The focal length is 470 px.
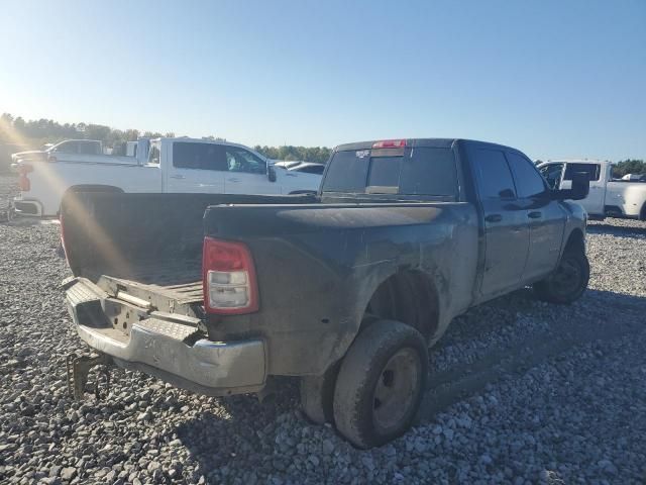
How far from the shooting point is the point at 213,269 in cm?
236

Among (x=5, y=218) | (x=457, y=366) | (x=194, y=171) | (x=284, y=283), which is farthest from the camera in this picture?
(x=5, y=218)

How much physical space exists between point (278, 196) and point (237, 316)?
2791 millimetres

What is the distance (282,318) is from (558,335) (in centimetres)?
383

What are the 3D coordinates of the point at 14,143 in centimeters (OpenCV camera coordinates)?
(-3182, -1016, 4900)

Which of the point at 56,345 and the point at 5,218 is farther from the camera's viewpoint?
the point at 5,218

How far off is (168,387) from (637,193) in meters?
15.0

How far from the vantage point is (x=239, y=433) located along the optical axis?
10.1ft

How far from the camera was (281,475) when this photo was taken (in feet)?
8.84

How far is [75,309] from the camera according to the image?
126 inches

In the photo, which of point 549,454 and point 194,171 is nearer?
point 549,454

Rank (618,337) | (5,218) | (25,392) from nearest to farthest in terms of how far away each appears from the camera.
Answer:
(25,392)
(618,337)
(5,218)

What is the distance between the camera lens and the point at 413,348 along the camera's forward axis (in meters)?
3.10

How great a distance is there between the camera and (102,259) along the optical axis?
3746 millimetres

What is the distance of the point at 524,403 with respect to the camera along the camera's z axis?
3.58m

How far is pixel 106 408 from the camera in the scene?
3344 millimetres

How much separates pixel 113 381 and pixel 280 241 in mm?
2213

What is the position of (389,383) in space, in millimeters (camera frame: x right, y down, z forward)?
(433, 921, 3107)

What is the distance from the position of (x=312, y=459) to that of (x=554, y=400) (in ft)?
6.65

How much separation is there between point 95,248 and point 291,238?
201 centimetres

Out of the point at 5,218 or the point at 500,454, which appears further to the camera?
the point at 5,218

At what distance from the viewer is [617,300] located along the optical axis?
662 centimetres

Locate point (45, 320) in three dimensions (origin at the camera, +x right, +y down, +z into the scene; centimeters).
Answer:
(-294, 83, 504)
